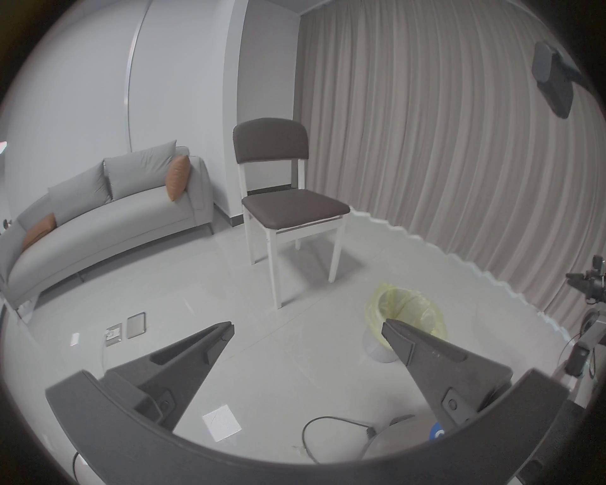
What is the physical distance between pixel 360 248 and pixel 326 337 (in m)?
0.75

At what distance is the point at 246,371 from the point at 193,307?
0.41 m

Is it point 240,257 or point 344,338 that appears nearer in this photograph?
point 344,338

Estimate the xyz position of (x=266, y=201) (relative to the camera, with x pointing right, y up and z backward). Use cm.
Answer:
(-16.0, 18.4, -67.7)

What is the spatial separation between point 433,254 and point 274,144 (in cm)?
145.1

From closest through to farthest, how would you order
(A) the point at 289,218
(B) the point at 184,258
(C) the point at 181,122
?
1. (A) the point at 289,218
2. (B) the point at 184,258
3. (C) the point at 181,122

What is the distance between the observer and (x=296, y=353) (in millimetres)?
565

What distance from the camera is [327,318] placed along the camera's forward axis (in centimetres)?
70.4

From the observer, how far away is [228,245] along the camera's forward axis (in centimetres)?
114.5

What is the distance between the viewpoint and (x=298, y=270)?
0.97m

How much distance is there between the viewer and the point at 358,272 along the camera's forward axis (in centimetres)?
97.7

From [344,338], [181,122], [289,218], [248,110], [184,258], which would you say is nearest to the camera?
[289,218]

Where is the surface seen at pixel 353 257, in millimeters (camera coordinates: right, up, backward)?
(345, -92, -1102)

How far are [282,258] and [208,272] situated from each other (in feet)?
1.54

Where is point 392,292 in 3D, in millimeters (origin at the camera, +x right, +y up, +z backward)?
(327, -178, -551)

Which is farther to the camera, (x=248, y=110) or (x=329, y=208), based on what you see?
(x=248, y=110)

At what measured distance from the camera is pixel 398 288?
0.56 meters

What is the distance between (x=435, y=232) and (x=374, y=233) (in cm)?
57.8

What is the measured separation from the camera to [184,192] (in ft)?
3.15

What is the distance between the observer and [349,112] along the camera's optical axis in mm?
1470

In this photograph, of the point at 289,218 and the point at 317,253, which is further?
the point at 317,253

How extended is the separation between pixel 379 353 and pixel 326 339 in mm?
217

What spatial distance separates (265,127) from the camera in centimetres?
64.9
